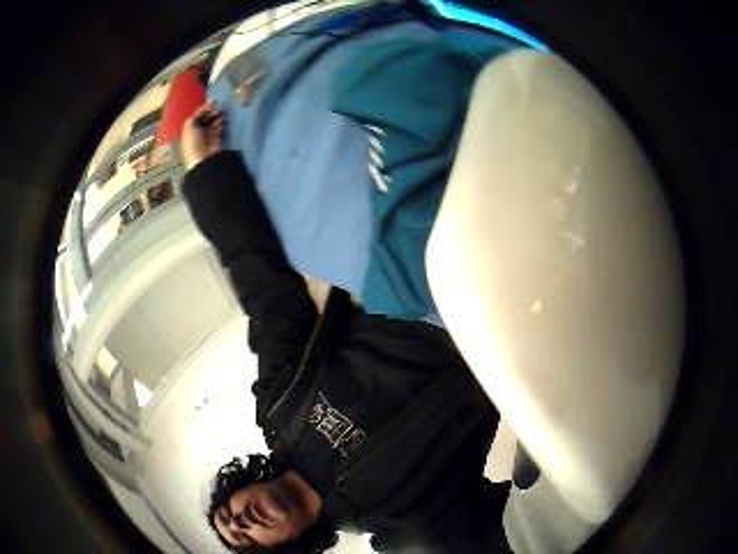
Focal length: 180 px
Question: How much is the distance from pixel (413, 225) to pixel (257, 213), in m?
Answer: 0.244 metres.

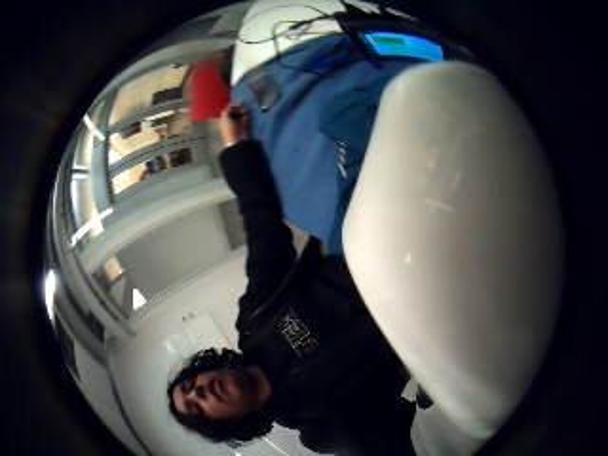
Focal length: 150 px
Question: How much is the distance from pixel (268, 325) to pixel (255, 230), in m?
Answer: 0.259 metres.

